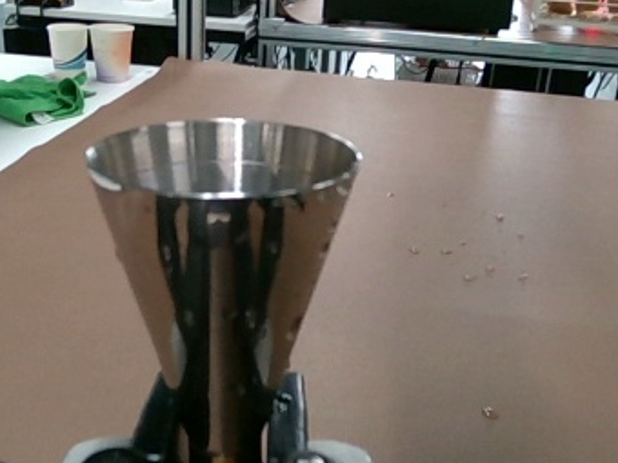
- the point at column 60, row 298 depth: 0.50 m
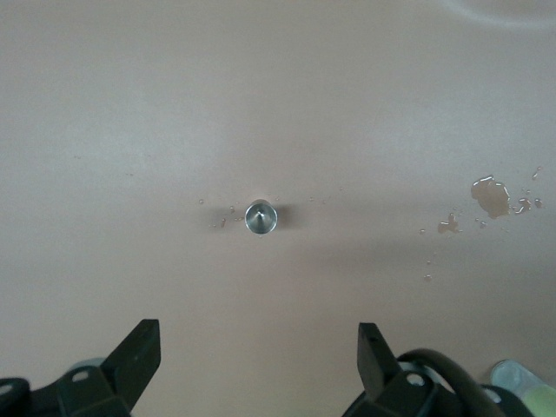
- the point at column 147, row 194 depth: 0.60 m
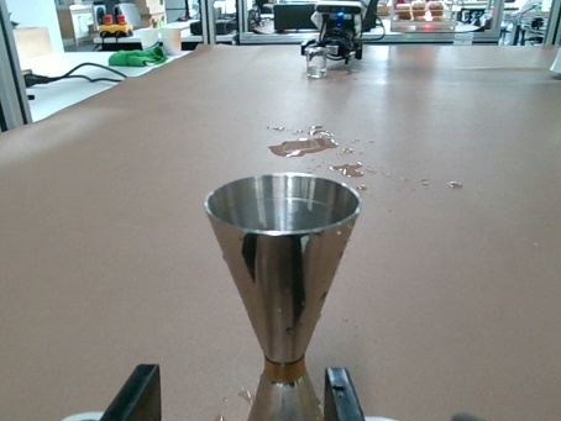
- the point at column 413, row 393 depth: 0.23 m
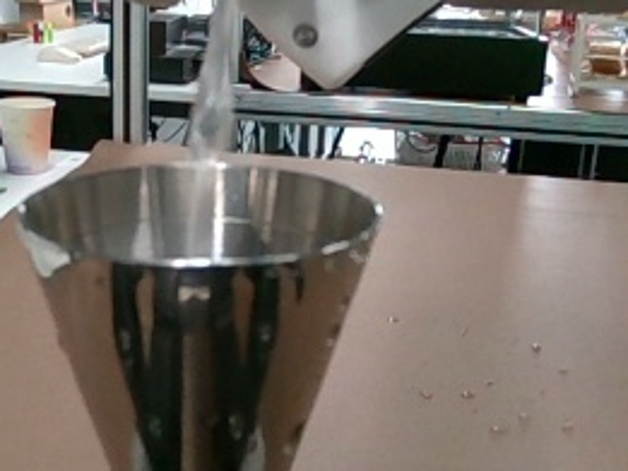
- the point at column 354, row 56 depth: 0.24 m
